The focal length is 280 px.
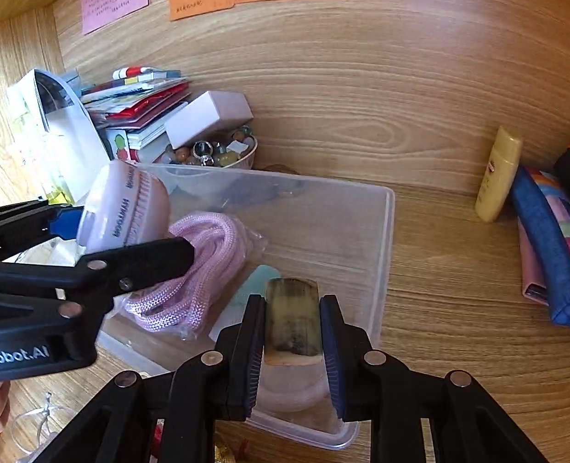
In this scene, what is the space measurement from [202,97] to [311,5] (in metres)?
0.145

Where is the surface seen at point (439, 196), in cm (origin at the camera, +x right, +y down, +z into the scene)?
(17.9, -4.1, 29.3)

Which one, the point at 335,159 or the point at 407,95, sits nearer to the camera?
the point at 407,95

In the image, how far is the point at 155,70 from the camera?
288 millimetres

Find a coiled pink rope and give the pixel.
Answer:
(201, 251)

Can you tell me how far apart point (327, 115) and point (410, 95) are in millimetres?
94

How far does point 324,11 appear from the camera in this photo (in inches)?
8.55

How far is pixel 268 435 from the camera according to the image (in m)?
0.137

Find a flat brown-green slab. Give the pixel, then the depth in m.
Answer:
(291,320), 0.110 m

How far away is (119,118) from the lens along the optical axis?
0.770ft

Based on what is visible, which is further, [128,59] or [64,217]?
[128,59]

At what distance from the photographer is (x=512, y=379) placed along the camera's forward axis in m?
0.133

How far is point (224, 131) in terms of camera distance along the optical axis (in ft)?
0.971

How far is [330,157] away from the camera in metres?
0.325

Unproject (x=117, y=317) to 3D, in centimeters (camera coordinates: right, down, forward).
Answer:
(-14.5, 7.3, 20.7)

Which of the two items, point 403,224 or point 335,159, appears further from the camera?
point 335,159

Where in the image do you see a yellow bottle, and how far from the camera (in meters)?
(499, 172), 0.216 meters

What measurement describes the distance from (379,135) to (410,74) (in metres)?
0.079

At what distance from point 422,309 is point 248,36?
31.5 centimetres

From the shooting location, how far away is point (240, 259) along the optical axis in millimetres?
225
